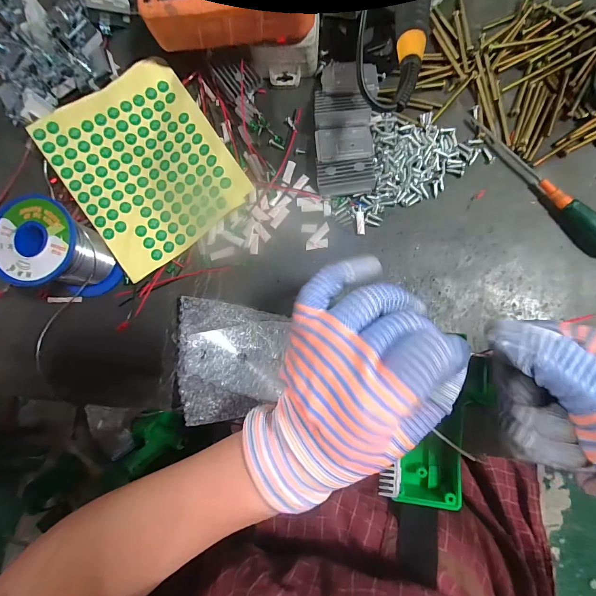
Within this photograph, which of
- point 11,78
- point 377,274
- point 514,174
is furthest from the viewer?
point 11,78

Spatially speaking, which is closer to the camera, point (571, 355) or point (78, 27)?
point (571, 355)

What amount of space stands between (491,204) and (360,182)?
108 mm

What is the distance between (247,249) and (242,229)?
18mm

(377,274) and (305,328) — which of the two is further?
(377,274)

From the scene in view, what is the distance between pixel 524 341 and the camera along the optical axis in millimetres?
151

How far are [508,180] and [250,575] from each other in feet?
1.134

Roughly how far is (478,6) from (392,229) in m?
0.214

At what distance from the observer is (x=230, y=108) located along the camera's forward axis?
0.954 ft

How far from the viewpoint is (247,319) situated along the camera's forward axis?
9.66 inches

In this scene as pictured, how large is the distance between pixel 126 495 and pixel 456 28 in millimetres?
440

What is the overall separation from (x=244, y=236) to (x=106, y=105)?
0.535ft

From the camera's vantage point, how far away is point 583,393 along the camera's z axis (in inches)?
5.22

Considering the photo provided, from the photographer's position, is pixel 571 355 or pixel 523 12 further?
pixel 523 12

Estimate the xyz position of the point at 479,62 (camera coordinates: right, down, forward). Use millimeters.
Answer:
(151, -196, 271)

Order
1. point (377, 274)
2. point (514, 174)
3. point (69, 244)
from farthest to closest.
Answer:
point (514, 174)
point (69, 244)
point (377, 274)

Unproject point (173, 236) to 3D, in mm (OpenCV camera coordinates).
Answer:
(-106, -52, 278)

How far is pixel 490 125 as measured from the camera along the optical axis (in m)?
0.268

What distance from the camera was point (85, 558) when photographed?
0.188 m

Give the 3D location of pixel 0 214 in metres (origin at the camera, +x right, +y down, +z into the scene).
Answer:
(-0.217, -0.061, 0.239)

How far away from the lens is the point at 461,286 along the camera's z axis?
0.840 ft

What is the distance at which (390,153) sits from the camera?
0.872 ft

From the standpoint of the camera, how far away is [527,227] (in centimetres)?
25.6
